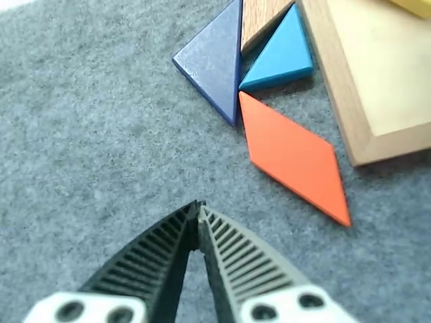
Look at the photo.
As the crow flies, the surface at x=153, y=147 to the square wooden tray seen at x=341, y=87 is 0.094 m.
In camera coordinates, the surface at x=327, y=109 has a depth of 0.140 m.
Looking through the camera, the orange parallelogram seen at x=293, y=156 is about 0.131 m away.
